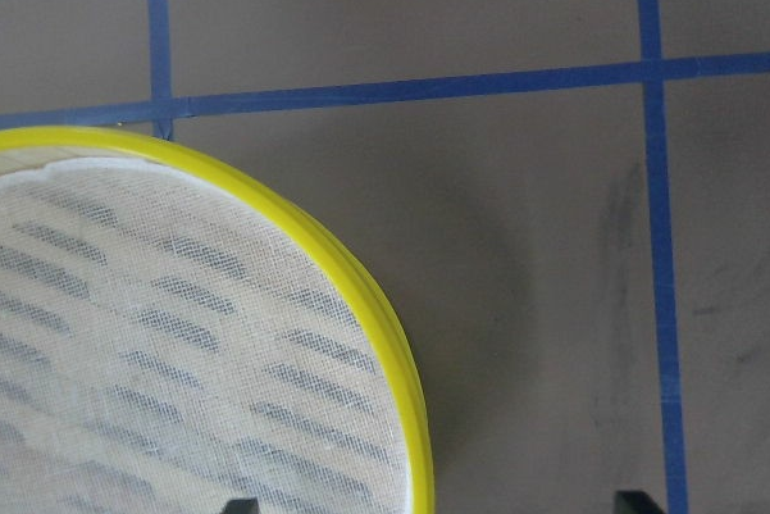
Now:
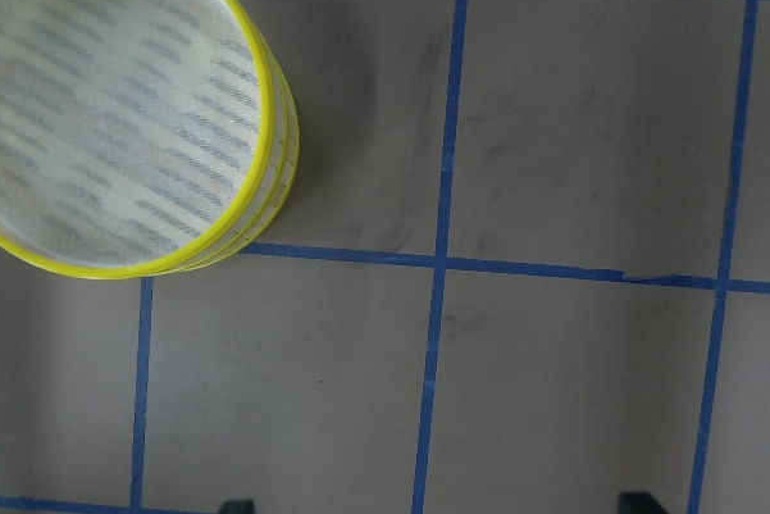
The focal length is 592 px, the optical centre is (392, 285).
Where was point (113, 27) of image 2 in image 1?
[81, 296]
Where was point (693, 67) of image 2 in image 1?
out of view
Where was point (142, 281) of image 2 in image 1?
out of view
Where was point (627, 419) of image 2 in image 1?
out of view
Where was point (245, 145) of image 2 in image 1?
[360, 487]
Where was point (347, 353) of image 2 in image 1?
out of view
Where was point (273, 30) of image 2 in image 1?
[351, 213]
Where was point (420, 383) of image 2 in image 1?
out of view
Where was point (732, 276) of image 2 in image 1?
out of view
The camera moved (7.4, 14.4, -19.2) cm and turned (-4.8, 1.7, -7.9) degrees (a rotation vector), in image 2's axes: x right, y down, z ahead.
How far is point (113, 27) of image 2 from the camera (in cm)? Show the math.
Match in image 1: (81, 296)
Lens distortion: small
With the camera's turn undone = (81, 296) rotated by (4.8, -1.7, 7.9) degrees = (62, 201)
Disparity in y = 201 - 27 = 174 px
Pixels from centre = 201 - 285 = -84 px
Depth = (focal length * move down - pixels from centre * move ahead) / disparity = (592 * 14.4 - (-84) * (-19.2)) / 174 = (8524.8 - 1612.8) / 174 = 6912 / 174 = 39.7 cm
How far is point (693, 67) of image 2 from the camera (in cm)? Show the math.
Match in image 1: out of view, so can't triangulate
Depth ≈ 47.7 cm
